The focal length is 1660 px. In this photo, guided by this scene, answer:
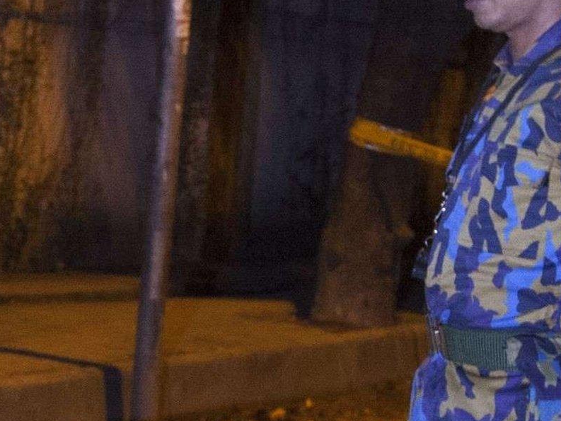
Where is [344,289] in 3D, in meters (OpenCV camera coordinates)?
(0.37, 0.46, 9.65)

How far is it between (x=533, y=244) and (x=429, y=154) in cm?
292

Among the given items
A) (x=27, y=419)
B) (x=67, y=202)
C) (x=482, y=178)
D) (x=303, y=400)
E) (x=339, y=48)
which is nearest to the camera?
(x=482, y=178)

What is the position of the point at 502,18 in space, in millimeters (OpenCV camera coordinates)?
(398, -345, 2967)

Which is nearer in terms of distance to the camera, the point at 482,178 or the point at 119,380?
the point at 482,178

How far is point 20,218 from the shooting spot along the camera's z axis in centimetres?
1095

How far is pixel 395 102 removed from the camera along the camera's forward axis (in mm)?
9469

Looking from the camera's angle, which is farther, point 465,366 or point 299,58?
point 299,58

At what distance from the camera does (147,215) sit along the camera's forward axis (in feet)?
24.7

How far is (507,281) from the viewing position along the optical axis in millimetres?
2797

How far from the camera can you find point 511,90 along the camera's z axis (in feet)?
9.49

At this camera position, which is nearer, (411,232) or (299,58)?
(411,232)

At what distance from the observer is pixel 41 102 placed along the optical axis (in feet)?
36.3

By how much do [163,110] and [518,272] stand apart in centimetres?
472

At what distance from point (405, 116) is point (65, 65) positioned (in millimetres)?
2784

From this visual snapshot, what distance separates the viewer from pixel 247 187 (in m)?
12.8

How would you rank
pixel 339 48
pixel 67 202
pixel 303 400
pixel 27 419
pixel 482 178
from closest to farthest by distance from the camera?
pixel 482 178, pixel 27 419, pixel 303 400, pixel 67 202, pixel 339 48

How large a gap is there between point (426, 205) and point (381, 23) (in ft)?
14.2

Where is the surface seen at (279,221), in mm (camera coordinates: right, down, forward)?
(-5, 84, 13105)

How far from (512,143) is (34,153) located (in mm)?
8483

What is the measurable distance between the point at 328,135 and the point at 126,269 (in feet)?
7.96

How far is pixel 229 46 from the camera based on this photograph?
12.4 meters

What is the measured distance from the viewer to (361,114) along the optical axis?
31.5 feet
